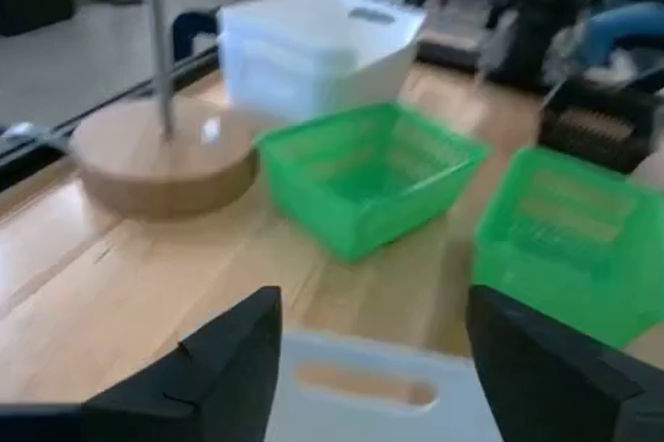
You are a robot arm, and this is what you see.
Ignoring sideways offset, the green basket at (369, 168) is ahead of the fingertips along the gripper's pointing direction by 13.1 inches.
The distance separating the white basket at (317, 42) from the fingertips is 13.5 inches.
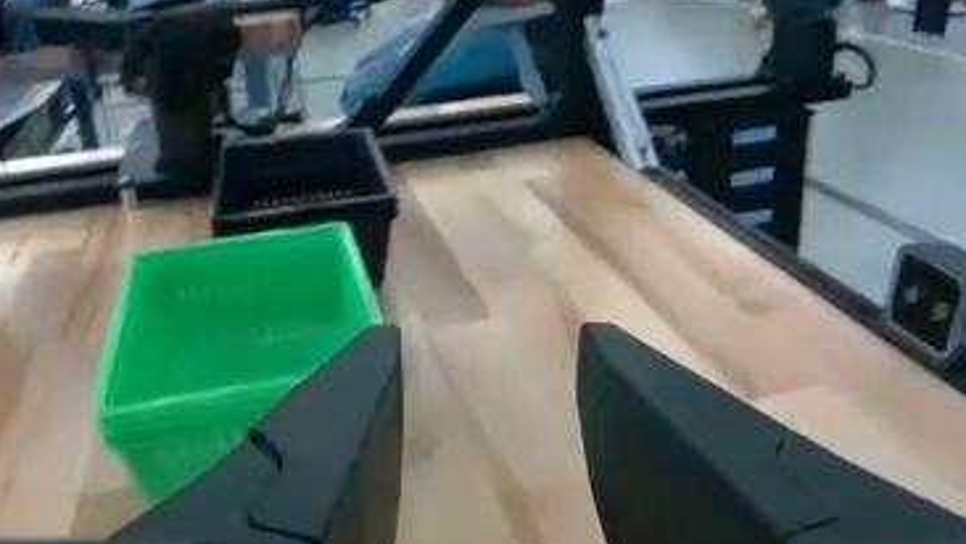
Ignoring sideways offset, the green basket at (244, 307) is ahead of the fingertips along the gripper's pointing direction by 12.9 inches.
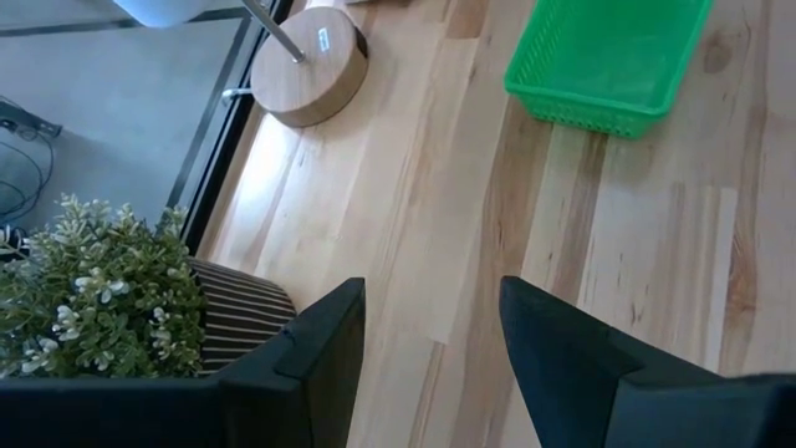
Ignoring sideways offset, the green basket at (603, 51) is ahead of the fingertips along the gripper's pointing direction by 11.3 inches.
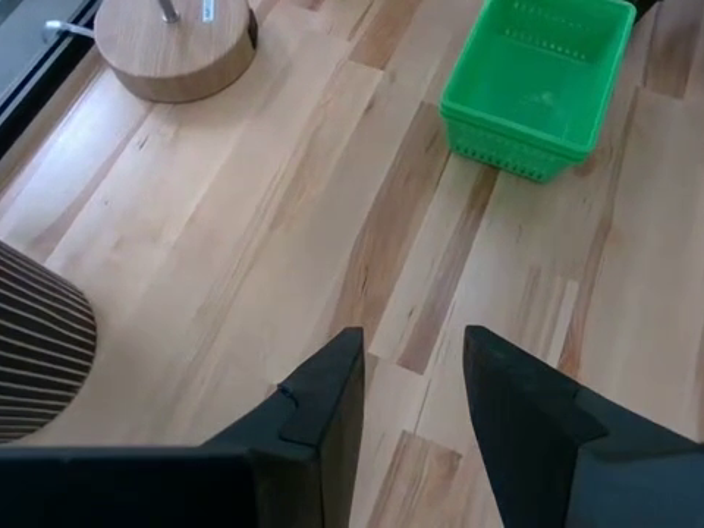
Ignoring sideways offset, the green basket at (530, 87) is ahead of the fingertips along the gripper's pointing direction by 14.6 inches.
